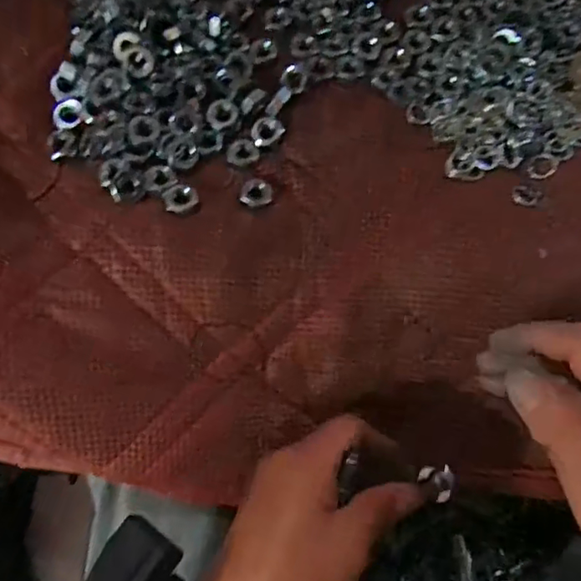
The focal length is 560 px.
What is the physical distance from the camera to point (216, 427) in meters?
0.298

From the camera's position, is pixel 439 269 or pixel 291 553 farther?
pixel 439 269

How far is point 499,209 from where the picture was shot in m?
0.298

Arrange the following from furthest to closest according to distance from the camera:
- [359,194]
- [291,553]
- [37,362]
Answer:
[359,194]
[37,362]
[291,553]

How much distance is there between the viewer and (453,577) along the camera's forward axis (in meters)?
0.388

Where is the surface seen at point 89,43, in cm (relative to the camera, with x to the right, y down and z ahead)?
(-10.7, -13.2, 30.0)

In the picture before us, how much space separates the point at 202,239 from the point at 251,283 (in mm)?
34

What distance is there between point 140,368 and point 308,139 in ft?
0.495

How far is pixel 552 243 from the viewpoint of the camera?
294mm

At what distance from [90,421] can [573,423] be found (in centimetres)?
22.0

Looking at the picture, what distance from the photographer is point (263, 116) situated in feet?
1.001

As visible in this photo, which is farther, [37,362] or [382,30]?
[382,30]

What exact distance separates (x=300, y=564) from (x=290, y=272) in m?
0.139

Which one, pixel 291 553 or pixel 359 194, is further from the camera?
pixel 359 194

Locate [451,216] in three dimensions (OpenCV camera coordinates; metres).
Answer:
(0.085, -0.039, 0.299)

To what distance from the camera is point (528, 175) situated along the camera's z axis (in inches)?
11.94

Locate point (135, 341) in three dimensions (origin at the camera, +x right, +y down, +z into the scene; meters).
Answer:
(-0.079, 0.026, 0.286)

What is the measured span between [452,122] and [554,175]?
0.062 metres

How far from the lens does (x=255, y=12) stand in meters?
0.328

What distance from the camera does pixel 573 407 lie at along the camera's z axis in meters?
0.221

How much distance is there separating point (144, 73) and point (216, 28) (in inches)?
1.86

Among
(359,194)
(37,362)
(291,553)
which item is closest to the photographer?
(291,553)

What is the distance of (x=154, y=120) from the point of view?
0.298m
